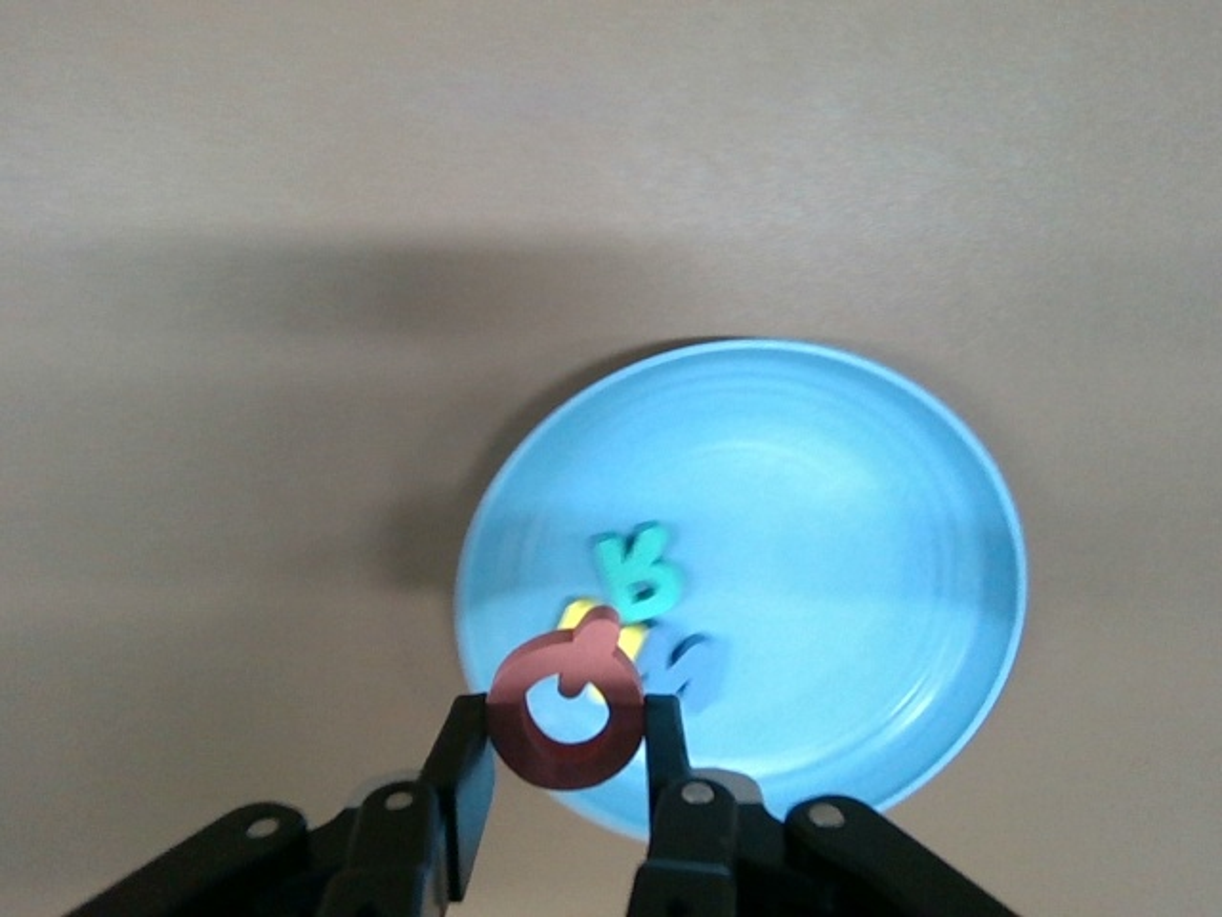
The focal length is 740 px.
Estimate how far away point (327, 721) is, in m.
0.30
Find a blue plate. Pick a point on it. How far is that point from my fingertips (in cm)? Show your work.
Where the fingertips would meet: pixel (566, 730), depth ≈ 16.4 cm
Blue plate: pixel (837, 516), depth ≈ 26.6 cm
Ahead = object depth - fingertip depth = 26.6 - 16.4 = 10.2 cm
Right of the fingertips ≈ 9.1 cm
Down from the fingertips ≈ -4.0 cm
Distance = √(ahead² + right² + down²) = √(10.2² + 9.1² + (-4.0)²) = 14.2 cm
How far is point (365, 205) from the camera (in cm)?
24.3
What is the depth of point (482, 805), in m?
0.14
